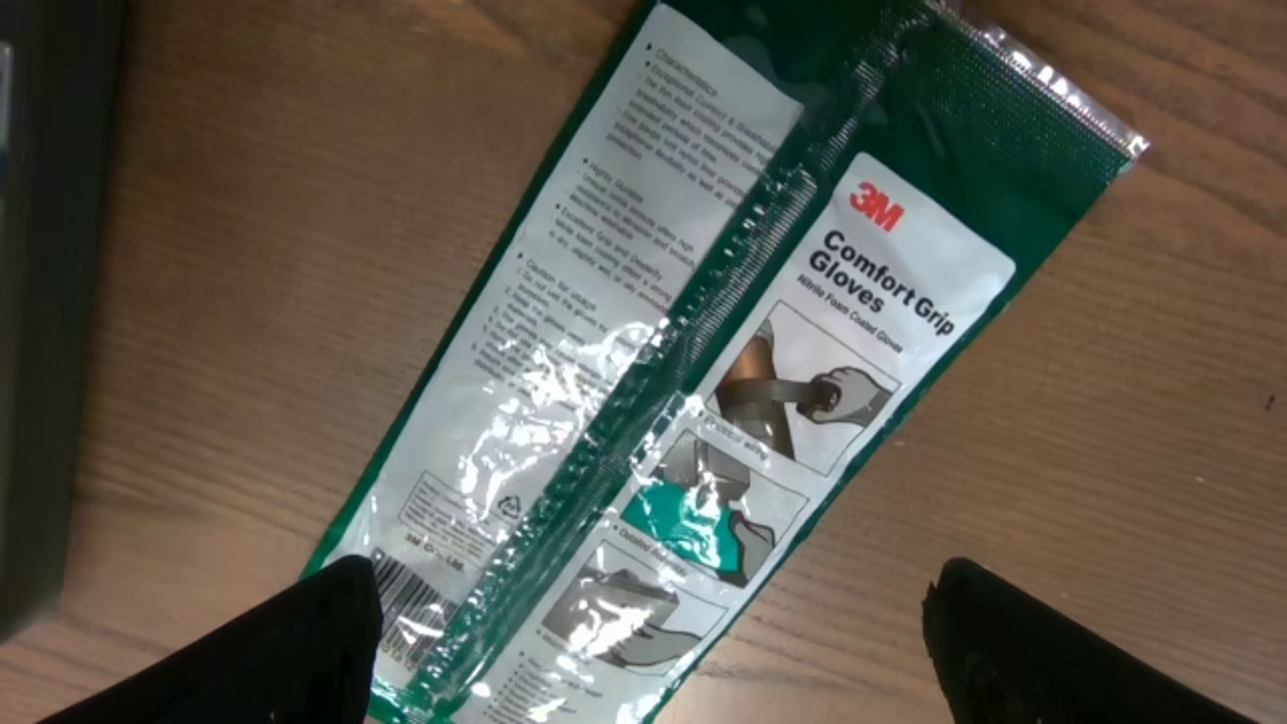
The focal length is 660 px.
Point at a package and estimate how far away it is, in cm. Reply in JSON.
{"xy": [829, 163], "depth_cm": 17.9}
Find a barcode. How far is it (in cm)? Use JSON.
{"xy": [417, 610], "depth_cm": 22.4}
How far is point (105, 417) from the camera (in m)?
0.23
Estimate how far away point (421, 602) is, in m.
0.22
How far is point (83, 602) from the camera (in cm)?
24.9
